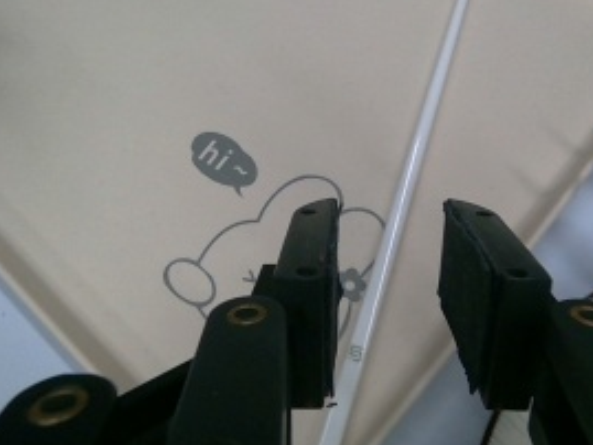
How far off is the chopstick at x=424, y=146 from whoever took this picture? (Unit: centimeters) 18.9 cm
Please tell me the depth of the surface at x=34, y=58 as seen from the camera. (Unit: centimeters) 22.6 cm
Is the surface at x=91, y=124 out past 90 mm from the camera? yes
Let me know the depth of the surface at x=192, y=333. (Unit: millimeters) 175 mm
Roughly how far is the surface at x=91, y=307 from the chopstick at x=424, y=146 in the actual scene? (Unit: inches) 5.5 in
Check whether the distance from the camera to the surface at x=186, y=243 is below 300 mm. yes
